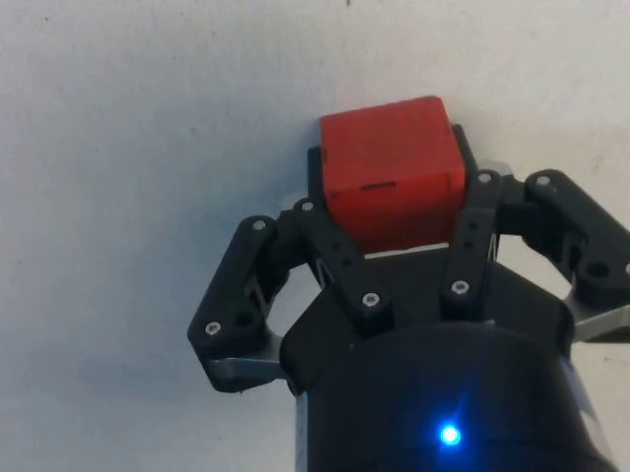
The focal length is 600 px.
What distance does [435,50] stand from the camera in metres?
0.229

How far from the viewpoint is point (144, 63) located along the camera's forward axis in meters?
0.228

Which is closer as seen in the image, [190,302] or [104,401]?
[190,302]

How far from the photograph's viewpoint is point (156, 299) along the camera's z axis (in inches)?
12.62

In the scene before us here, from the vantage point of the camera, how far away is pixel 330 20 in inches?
8.63

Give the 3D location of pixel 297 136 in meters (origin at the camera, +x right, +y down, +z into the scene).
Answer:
(-0.008, -0.047, 0.253)

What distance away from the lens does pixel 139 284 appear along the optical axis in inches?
12.29

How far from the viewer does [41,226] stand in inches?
11.11

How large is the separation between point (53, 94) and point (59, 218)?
66 millimetres

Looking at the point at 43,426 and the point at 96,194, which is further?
the point at 43,426

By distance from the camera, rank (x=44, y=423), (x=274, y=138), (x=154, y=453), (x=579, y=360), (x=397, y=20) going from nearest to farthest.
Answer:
1. (x=397, y=20)
2. (x=274, y=138)
3. (x=579, y=360)
4. (x=44, y=423)
5. (x=154, y=453)

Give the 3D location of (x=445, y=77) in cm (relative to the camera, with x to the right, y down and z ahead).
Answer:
(5.1, -6.7, 23.7)

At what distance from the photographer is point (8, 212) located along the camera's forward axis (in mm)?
275

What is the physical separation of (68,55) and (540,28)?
176 mm

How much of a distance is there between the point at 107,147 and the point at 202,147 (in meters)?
0.039

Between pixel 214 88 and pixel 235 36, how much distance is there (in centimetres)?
2.3

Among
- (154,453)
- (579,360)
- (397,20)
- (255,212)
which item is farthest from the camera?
(154,453)

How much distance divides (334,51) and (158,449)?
1.062 ft

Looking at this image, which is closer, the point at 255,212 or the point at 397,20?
the point at 397,20

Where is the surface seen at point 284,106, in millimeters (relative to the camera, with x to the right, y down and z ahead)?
(-13, -57, 243)

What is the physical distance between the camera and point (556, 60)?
23.4cm

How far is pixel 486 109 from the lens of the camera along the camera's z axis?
0.248m

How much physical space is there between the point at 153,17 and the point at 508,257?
204 millimetres
